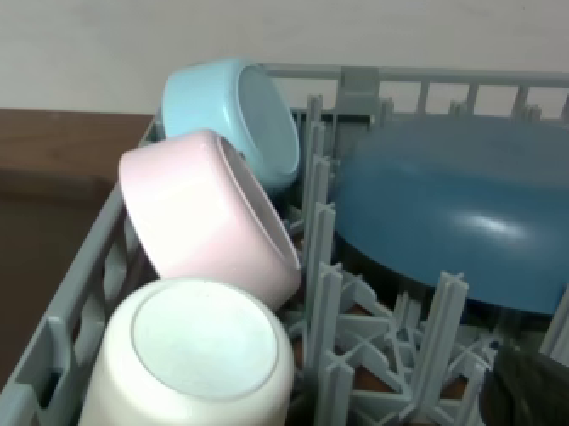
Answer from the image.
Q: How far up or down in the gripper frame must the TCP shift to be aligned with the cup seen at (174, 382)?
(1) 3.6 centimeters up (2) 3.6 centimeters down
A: 2
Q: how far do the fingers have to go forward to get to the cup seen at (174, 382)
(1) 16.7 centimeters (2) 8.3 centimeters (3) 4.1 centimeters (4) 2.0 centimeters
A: 3
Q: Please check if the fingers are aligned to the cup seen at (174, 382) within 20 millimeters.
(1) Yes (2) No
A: 2
